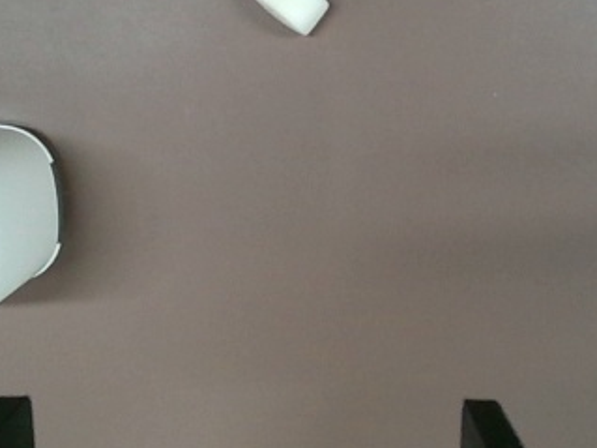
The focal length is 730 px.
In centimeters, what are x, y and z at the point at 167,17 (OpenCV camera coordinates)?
(-11.0, -17.2, 59.4)

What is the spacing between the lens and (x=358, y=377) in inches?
25.94

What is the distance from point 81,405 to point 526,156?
1.482 feet

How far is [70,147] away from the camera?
617 millimetres

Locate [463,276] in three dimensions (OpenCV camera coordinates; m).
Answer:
(0.143, 0.045, 0.639)

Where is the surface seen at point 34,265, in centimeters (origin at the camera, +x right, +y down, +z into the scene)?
(-21.3, 3.3, 58.6)

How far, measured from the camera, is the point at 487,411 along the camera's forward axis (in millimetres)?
151

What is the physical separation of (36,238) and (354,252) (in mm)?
263

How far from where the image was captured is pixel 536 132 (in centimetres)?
61.3

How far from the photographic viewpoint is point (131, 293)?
644mm

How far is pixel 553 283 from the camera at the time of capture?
25.22 inches

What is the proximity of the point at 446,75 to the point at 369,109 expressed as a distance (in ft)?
0.23

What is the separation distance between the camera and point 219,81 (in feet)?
1.99

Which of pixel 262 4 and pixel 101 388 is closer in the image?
pixel 262 4

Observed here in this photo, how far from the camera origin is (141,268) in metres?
0.64

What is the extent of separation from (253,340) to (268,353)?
0.059 ft

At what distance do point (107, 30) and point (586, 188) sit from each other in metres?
0.43

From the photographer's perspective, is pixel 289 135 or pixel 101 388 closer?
pixel 289 135

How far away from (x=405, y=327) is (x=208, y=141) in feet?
0.78

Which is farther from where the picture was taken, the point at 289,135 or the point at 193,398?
the point at 193,398

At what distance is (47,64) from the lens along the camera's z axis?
1.976 feet
